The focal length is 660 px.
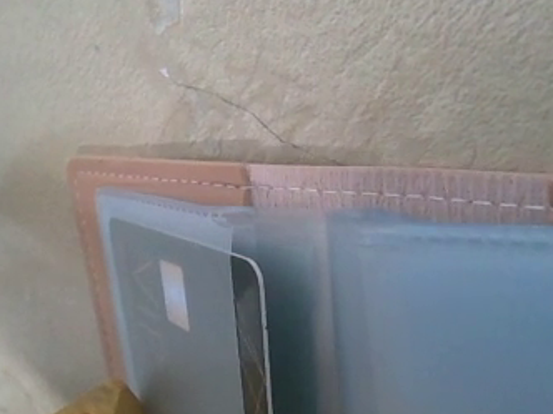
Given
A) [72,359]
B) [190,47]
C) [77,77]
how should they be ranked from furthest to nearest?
[72,359]
[77,77]
[190,47]

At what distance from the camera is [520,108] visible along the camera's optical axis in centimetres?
6.8

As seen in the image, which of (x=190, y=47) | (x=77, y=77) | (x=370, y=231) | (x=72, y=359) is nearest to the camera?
(x=370, y=231)

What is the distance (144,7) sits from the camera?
110mm

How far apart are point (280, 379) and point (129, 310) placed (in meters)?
0.042

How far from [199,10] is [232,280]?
0.041 m

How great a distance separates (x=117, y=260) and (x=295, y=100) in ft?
0.182

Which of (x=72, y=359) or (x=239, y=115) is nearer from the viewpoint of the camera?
(x=239, y=115)

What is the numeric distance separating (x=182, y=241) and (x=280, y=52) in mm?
35

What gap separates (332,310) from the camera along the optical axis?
89 mm

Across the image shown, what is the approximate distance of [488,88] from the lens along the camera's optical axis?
2.77 inches

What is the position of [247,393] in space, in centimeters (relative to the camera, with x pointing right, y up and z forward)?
(-0.5, -2.9, 10.1)

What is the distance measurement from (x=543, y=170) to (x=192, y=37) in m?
0.058

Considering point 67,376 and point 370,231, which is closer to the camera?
point 370,231

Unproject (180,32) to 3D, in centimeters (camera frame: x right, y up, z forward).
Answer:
(-1.5, 2.7, 10.4)

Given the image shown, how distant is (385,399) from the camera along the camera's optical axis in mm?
85

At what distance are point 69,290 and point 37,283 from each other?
0.018m

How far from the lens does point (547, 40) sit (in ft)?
0.213

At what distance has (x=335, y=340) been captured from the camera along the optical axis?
0.090 m

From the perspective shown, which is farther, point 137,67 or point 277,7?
point 137,67

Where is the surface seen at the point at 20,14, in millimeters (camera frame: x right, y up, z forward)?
(-54, 41, 141)

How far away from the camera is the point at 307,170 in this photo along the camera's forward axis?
9.1 centimetres

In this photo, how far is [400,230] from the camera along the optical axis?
0.079 metres
